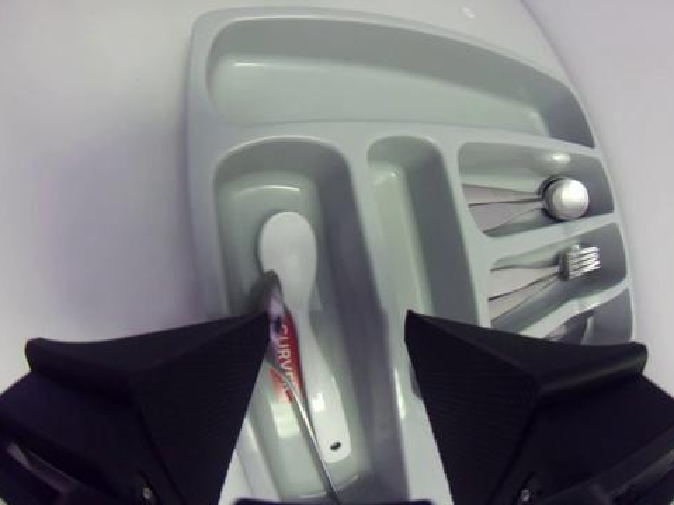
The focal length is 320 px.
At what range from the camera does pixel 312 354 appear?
0.479 ft

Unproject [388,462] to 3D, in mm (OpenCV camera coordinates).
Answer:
(25, 104, 131)

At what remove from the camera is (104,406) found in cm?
4.1

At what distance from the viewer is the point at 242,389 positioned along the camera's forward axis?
0.10 m

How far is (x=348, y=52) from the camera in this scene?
0.575 feet

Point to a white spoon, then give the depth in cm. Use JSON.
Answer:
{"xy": [287, 253], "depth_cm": 14.5}

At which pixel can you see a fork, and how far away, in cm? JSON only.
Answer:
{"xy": [579, 263], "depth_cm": 24.2}

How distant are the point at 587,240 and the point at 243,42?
1.094ft

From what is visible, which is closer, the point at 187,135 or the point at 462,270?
the point at 187,135

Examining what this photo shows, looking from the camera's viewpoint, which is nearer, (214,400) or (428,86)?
(214,400)

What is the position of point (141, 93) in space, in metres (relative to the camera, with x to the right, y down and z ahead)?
(-0.111, -0.088, 0.139)

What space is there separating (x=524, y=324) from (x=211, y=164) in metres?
0.21

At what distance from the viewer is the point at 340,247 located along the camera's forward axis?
0.481 feet

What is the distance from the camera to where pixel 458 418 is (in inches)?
2.89

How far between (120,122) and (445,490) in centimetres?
25.6

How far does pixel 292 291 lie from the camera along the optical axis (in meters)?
0.14

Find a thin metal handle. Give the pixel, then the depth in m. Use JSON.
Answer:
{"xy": [302, 400], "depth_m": 0.143}

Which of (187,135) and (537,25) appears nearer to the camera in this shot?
(187,135)

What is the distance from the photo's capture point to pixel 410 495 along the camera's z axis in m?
0.12

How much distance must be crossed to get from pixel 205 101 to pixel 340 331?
4.86 inches
